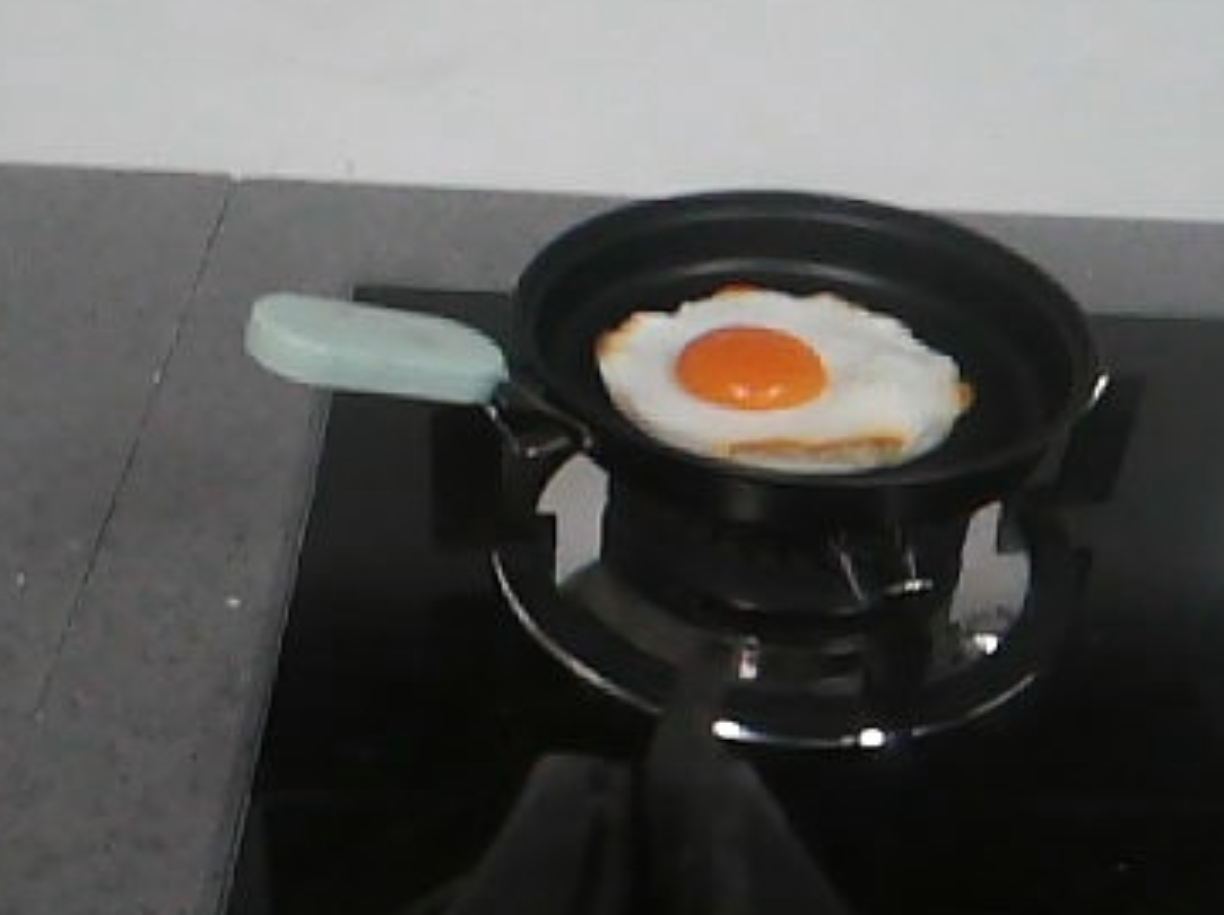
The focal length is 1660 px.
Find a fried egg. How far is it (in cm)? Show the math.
Position in the image: (784, 377)
Edge pixels: (600, 366), (972, 394)
Span in the image = sqrt((972 - 600)^2 + (394 - 366)^2) = 373 px
Real span ≈ 10.6 cm
Distance = focal length * real span / span in the image = 1660 * 10.6 / 373 = 47.2 cm
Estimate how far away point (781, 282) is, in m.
0.524
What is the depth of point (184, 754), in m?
0.434
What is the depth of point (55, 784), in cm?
42.3
